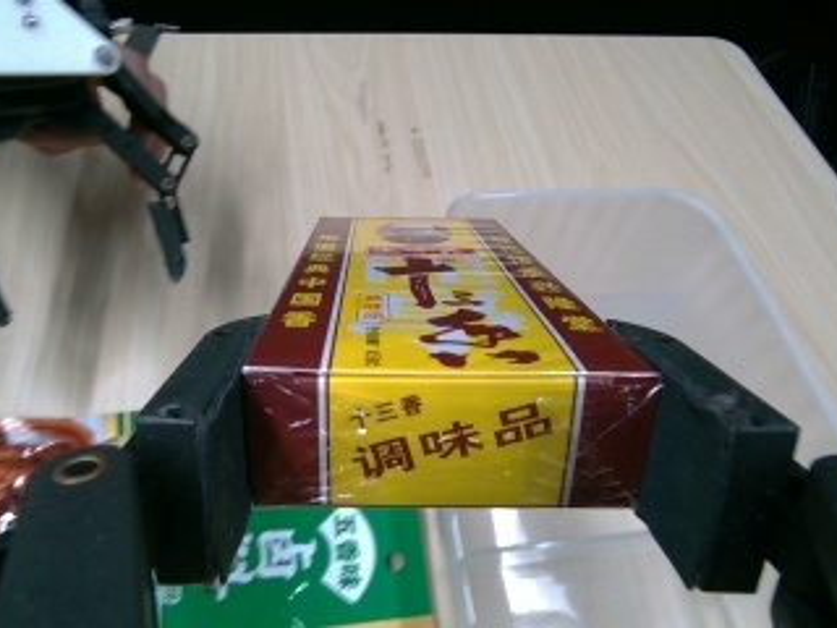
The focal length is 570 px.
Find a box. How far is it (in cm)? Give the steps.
Pixel: (451, 391)
Opposite edges: (247, 361), (642, 361)
Apparent size = 642 - 247 = 395 px
Actual size ≈ 5.7 cm
Depth = focal length · actual size / apparent size = 570 · 5.7 / 395 = 8.2 cm
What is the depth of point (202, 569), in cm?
7.1
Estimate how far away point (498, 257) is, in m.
0.163
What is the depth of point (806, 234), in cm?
39.0
